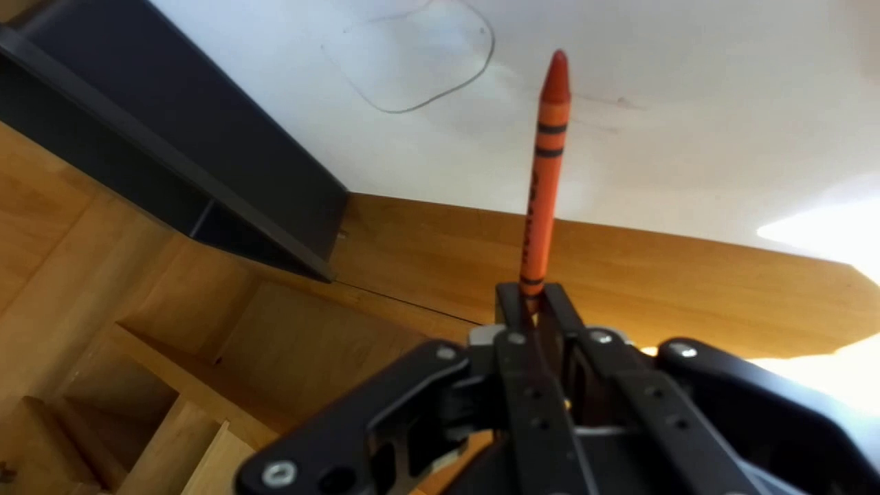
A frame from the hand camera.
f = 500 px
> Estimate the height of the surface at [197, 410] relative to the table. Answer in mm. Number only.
158
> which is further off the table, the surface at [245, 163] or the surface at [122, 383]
surface at [122, 383]
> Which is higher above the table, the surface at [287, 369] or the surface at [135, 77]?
surface at [287, 369]
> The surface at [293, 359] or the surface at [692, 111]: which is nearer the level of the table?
surface at [692, 111]
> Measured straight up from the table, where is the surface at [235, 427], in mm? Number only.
151
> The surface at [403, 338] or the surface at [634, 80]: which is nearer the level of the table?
surface at [634, 80]
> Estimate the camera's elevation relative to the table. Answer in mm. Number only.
98
